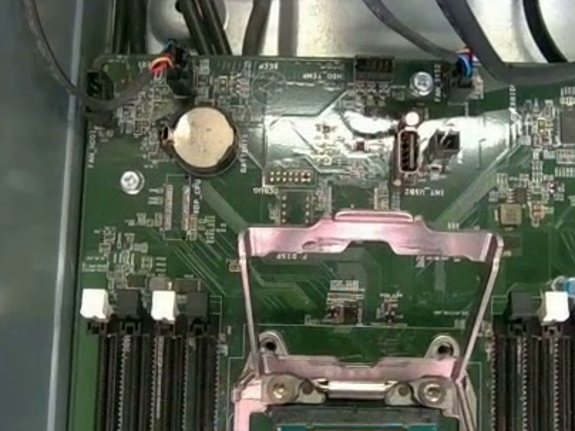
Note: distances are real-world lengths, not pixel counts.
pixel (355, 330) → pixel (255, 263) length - 1.5 in
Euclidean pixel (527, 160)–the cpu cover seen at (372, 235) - 3.3 in
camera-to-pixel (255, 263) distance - 7.2 in
